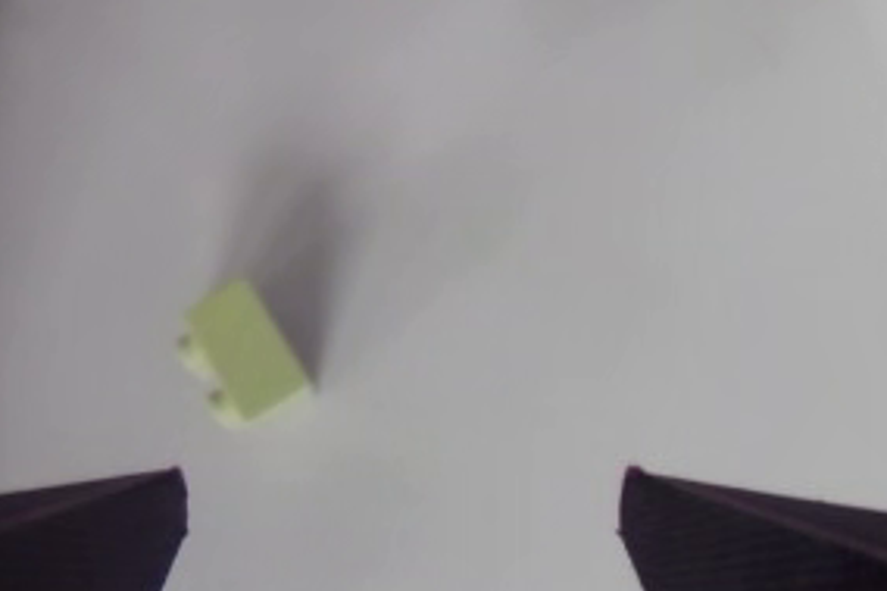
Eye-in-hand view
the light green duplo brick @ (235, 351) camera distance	6.5 in.
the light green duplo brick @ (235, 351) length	1.2 in.
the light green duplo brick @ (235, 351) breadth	0.8 in.
